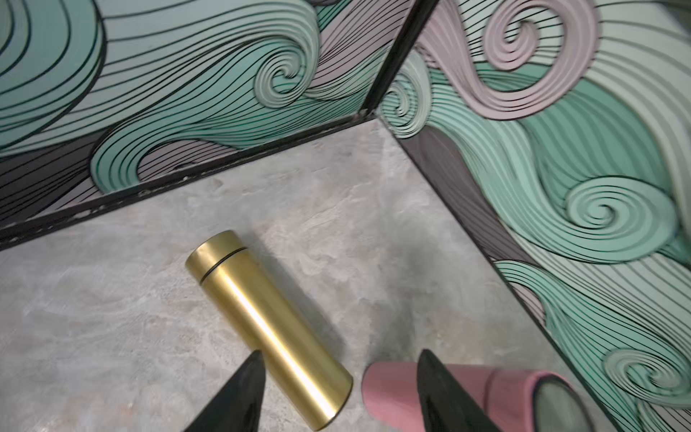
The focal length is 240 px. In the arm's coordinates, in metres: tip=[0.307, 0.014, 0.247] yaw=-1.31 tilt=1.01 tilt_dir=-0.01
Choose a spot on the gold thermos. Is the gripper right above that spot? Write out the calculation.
Gold thermos: at (269, 325)
Spot straight below the gripper: (261, 358)
Error right in the picture ≈ -0.004 m
Error up in the picture ≈ 0.029 m
Picture right, in the arm's axes = (cos(yaw), sin(yaw)) = (cos(-1.31), sin(-1.31)) = (0.258, -0.966)
Picture up, in the arm's axes = (-sin(yaw), cos(yaw)) = (0.966, 0.258)
Move = error right × picture right + error up × picture up = -0.004 × (0.258, -0.966) + 0.029 × (0.966, 0.258) = (0.027, 0.011) m
Target = tip + move = (0.307, 0.014) + (0.027, 0.011) = (0.334, 0.025) m
Length of the move = √(0.027² + 0.011²) = 0.029 m
Lined up (within 0.02 m)? 0.029 ≥ 0.02, so no
